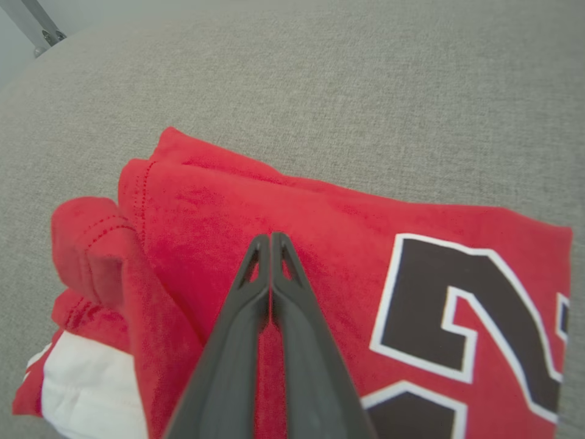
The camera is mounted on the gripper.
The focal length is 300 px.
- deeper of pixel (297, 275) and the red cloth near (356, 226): The red cloth near (356, 226)
